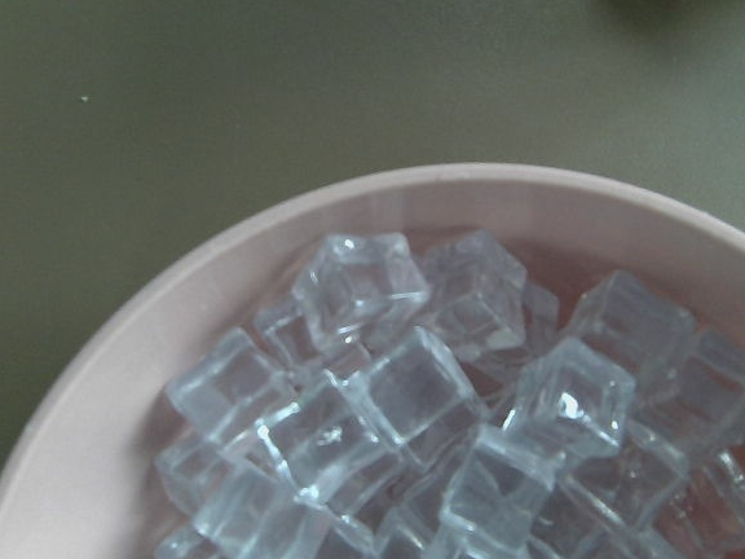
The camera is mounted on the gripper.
Input: I'd like the distance from the camera to the ice at (234, 384).
Output: Roughly 15.0 cm
Input: In the real world, how wide is the ice at (234, 384)?
Output: Roughly 2.4 cm
